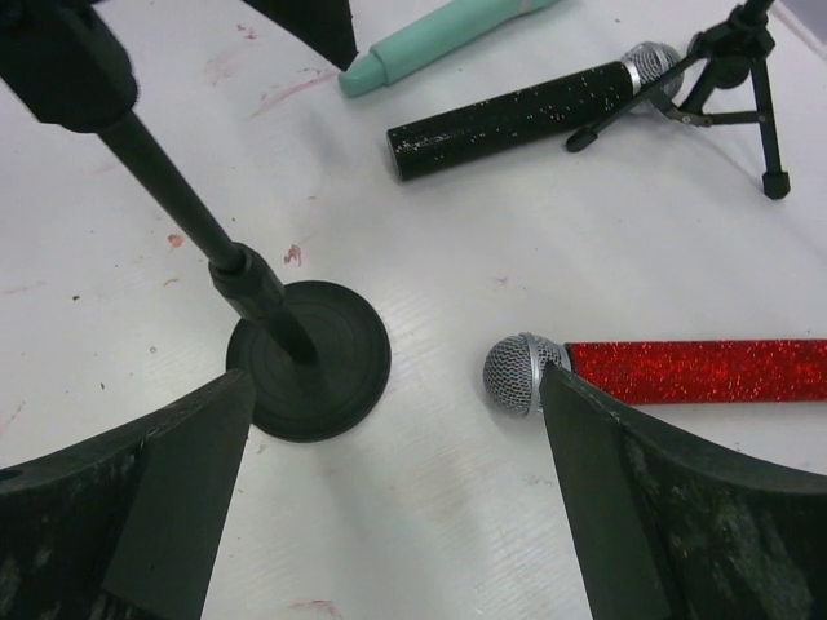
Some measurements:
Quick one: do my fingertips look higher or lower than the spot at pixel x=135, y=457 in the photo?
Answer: The fingertips are higher in the photo.
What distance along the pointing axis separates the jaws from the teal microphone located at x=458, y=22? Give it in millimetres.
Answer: Looks like 367 millimetres.
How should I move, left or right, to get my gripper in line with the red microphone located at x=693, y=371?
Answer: Looks like right.
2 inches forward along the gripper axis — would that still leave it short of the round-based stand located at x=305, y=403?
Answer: yes
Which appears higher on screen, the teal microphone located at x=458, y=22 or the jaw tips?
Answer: The teal microphone located at x=458, y=22 is higher in the camera image.
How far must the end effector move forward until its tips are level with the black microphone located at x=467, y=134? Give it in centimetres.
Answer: Close to 25.5 centimetres.
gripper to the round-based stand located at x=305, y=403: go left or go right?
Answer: My answer: left.
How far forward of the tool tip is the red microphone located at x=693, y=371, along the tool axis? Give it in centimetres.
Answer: Close to 8.4 centimetres.
